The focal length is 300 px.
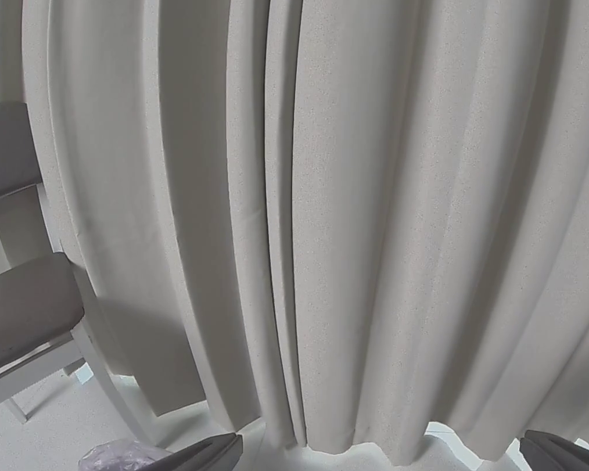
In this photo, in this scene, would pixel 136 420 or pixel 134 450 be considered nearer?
pixel 134 450

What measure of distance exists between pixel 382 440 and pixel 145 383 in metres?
0.581

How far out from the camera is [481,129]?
27.9cm

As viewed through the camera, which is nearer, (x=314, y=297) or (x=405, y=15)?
(x=405, y=15)

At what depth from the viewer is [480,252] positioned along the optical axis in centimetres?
32.7

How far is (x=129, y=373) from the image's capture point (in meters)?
0.657

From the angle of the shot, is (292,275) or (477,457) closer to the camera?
(292,275)

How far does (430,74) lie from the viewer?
308mm

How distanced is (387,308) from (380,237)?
0.118m

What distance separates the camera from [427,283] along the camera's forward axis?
1.244 ft

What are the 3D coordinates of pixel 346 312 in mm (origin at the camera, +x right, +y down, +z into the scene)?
(74, 113, 431)

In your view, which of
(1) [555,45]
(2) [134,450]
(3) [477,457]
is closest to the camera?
(1) [555,45]

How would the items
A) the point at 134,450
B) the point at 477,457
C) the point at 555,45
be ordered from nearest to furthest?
the point at 555,45, the point at 134,450, the point at 477,457

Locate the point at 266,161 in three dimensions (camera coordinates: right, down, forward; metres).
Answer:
(-0.035, -0.090, 0.375)

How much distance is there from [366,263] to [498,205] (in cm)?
18.7

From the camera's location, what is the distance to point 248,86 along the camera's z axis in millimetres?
341

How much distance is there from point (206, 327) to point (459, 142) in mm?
497

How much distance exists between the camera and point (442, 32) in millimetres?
284

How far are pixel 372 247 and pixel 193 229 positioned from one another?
27.0 centimetres

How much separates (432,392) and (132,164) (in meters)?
0.642

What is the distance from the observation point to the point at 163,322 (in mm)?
642

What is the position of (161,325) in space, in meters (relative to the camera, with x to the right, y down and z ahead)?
(-0.300, 0.184, 0.643)

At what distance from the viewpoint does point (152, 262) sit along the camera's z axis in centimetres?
59.1
